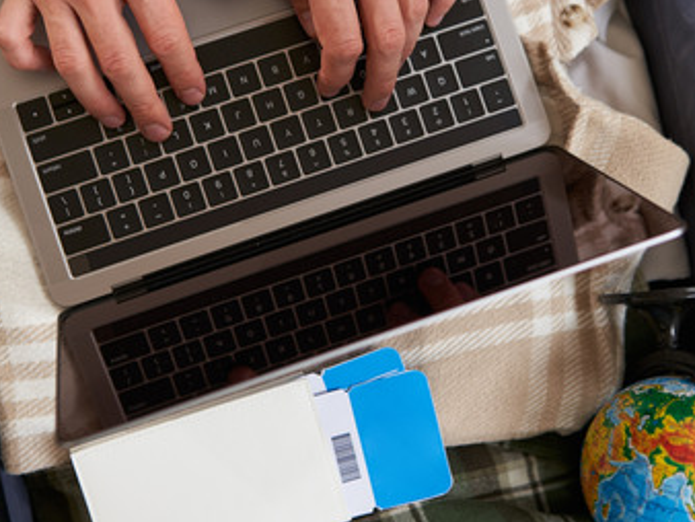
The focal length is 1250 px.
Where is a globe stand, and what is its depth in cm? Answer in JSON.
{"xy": [663, 331], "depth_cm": 74.8}
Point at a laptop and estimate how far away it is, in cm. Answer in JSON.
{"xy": [270, 163], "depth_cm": 70.2}
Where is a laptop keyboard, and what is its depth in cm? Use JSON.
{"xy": [258, 136], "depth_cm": 70.1}
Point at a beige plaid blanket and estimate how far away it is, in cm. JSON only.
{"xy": [459, 350], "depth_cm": 74.7}
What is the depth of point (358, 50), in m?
0.666
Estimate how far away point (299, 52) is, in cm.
70.4
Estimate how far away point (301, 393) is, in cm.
69.1
